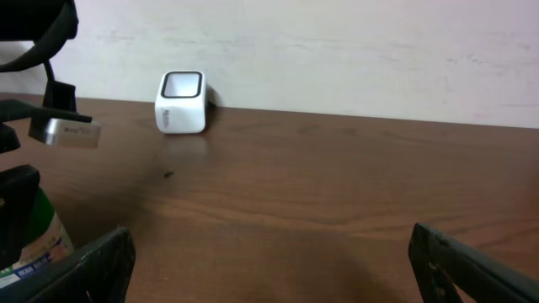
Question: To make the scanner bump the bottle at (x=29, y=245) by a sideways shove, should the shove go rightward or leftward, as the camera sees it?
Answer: Leftward.

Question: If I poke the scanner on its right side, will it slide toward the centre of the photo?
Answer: No.

